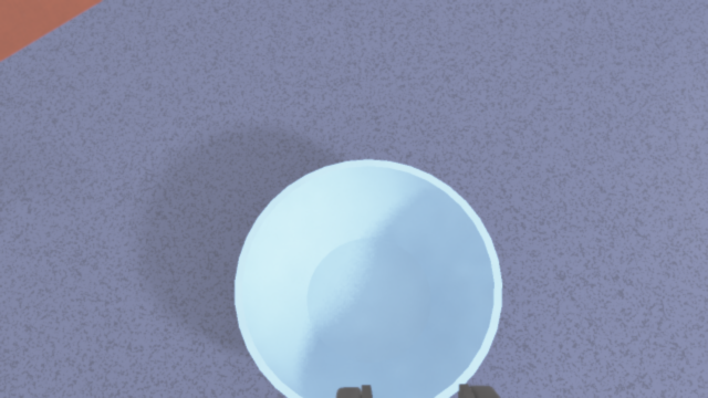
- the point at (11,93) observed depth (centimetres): 31.4
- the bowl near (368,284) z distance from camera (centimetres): 26.6
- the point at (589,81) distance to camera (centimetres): 30.2
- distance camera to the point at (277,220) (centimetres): 25.0
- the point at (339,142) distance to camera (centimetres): 29.6
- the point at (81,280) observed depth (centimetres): 27.7
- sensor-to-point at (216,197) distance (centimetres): 28.8
